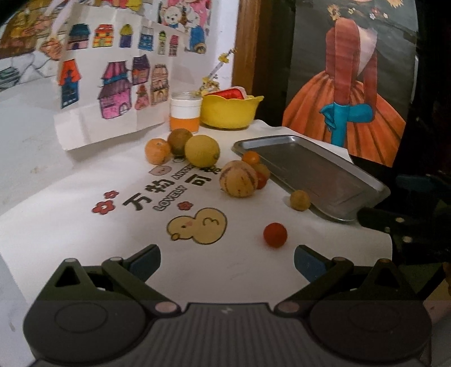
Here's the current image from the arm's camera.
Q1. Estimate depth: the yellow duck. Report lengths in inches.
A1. approx. 8.9 inches

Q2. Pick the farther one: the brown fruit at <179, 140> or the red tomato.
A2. the brown fruit

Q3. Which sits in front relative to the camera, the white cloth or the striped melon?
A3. the white cloth

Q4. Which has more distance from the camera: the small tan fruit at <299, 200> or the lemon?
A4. the lemon

